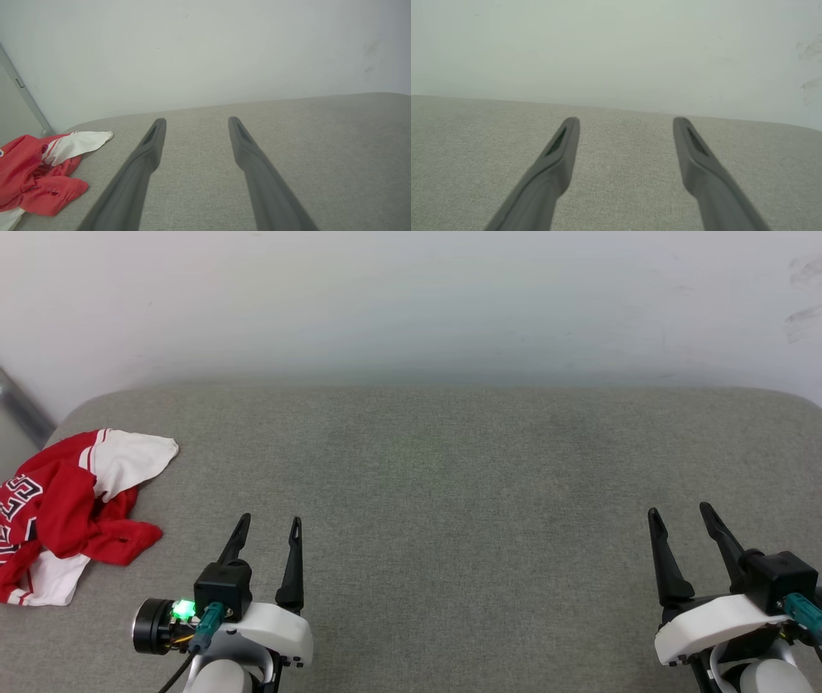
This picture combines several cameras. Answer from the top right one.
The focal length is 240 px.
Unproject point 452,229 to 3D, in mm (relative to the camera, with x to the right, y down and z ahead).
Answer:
(-170, 118, 244)

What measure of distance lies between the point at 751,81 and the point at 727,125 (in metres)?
0.22

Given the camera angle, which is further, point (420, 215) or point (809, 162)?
point (809, 162)

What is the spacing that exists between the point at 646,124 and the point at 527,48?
41.4cm

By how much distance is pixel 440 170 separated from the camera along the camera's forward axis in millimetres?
316

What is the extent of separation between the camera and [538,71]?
66.7 cm

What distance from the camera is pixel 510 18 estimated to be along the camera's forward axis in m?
0.61

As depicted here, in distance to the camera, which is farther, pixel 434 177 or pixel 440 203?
pixel 434 177

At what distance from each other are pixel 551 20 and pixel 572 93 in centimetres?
20.0

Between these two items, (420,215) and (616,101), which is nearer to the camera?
(420,215)

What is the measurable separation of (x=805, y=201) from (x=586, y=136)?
307 millimetres

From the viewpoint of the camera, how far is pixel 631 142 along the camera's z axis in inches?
14.43

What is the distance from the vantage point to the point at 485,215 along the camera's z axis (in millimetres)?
258

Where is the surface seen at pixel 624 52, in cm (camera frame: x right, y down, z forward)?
(2.0, -16.1, 59.5)

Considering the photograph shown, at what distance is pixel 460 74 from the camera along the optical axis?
2.374 feet

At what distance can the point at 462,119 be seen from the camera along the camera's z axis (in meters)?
0.44

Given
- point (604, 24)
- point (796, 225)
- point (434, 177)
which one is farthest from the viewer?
point (604, 24)

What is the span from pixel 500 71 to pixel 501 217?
2.344 ft

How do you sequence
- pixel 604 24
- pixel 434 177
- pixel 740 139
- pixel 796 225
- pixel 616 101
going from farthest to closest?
pixel 616 101, pixel 604 24, pixel 740 139, pixel 434 177, pixel 796 225

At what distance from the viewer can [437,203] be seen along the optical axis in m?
0.27

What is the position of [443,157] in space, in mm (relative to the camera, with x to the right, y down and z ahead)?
(-249, 61, 339)

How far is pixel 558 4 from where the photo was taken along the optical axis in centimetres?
56.9

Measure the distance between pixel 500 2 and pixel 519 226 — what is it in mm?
675
